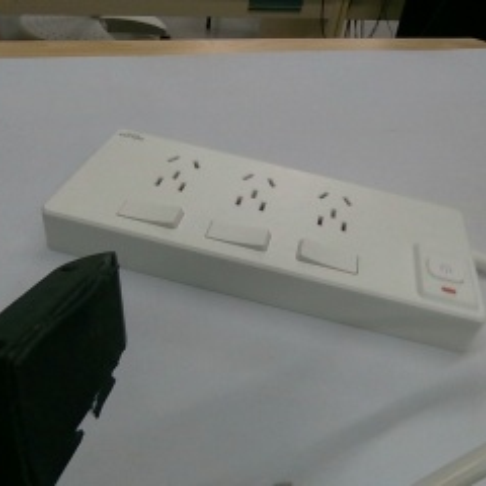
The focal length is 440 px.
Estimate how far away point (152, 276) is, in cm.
21.5
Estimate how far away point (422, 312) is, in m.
0.20
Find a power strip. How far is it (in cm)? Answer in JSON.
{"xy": [276, 227], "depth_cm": 22.0}
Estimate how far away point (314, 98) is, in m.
0.40
